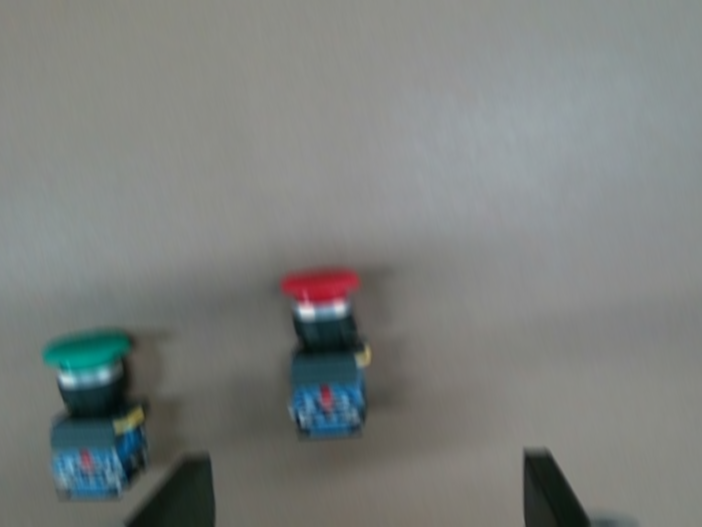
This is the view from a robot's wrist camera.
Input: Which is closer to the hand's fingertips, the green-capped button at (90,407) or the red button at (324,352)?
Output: The red button sits closer.
